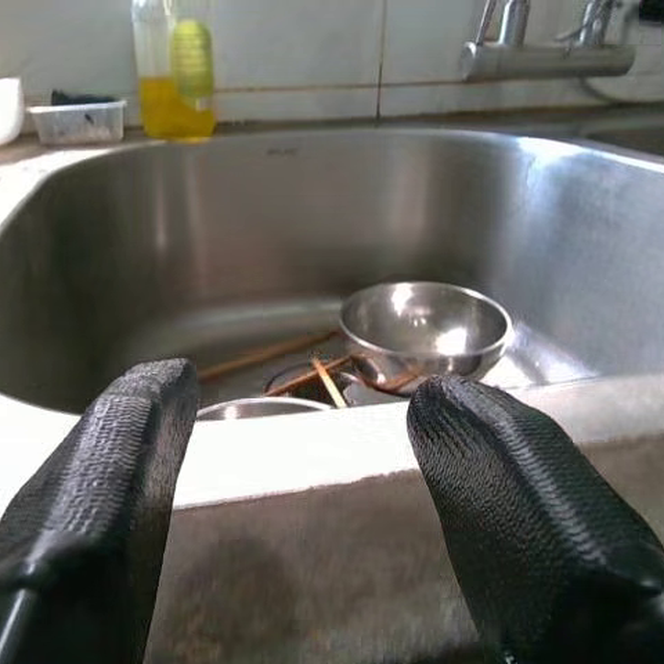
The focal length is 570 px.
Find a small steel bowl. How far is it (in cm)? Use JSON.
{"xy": [411, 331], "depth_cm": 53.2}
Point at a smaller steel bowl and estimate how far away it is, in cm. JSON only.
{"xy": [257, 407], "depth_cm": 44.5}
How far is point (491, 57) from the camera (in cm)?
49.6
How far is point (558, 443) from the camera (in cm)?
7.2
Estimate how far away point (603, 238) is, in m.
0.445
